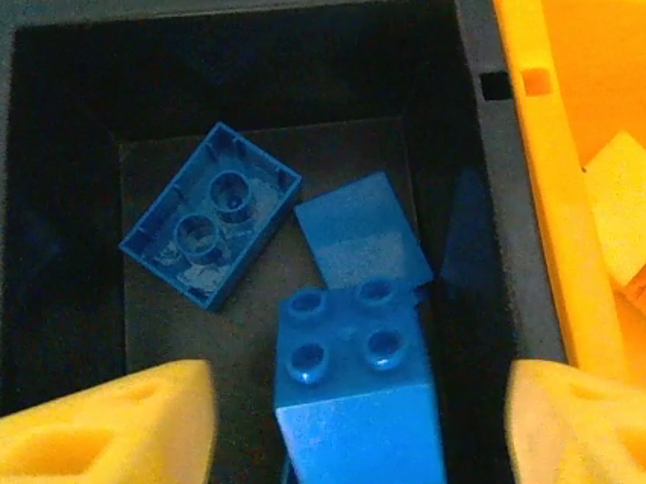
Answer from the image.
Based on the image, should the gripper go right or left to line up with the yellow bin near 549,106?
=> right
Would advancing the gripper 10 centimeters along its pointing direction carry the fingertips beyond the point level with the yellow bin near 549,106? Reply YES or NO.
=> YES
